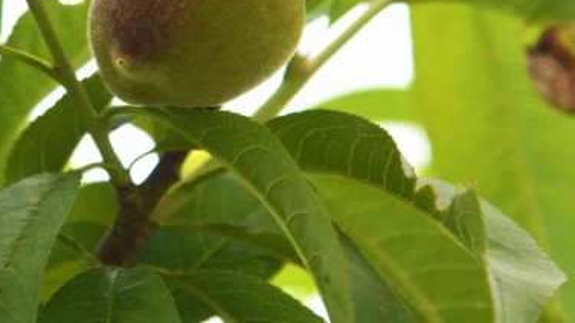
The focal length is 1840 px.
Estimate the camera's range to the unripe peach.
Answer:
31.8 cm
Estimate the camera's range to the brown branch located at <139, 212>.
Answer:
35.4 cm
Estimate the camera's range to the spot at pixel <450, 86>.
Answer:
44.9 cm
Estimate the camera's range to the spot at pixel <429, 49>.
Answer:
45.1 cm
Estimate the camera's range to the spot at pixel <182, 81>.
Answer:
32.2 cm
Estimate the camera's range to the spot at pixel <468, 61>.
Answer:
45.0 cm
